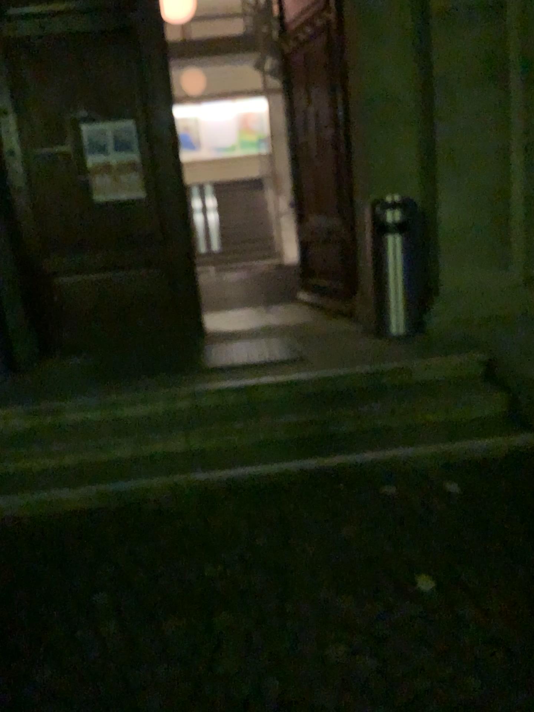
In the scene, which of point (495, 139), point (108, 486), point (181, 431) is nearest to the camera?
point (108, 486)

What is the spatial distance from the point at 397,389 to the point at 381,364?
0.99 feet

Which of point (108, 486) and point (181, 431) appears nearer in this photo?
point (108, 486)

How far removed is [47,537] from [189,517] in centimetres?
71

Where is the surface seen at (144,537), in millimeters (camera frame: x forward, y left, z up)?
(2971, 596, -928)

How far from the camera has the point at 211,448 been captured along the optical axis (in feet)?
11.8

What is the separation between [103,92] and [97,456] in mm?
3044

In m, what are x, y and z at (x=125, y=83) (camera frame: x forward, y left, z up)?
(4.90, 1.14, 2.15)

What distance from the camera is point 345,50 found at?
4660 millimetres

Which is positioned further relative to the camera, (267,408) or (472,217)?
(472,217)

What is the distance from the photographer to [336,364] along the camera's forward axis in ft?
14.0

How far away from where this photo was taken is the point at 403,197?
189 inches

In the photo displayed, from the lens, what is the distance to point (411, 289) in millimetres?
4613

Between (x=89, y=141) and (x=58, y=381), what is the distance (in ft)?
6.64

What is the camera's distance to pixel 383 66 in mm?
4613

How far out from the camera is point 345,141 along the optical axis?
494 centimetres

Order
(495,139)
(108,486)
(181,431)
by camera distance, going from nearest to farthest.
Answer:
(108,486), (181,431), (495,139)

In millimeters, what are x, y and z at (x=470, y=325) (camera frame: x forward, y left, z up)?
(4562, -1543, 172)

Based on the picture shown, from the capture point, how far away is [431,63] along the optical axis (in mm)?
4477

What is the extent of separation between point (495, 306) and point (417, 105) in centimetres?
166

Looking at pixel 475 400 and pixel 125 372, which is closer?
pixel 475 400

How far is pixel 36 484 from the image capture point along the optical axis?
344 centimetres

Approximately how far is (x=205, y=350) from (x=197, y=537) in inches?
79.9
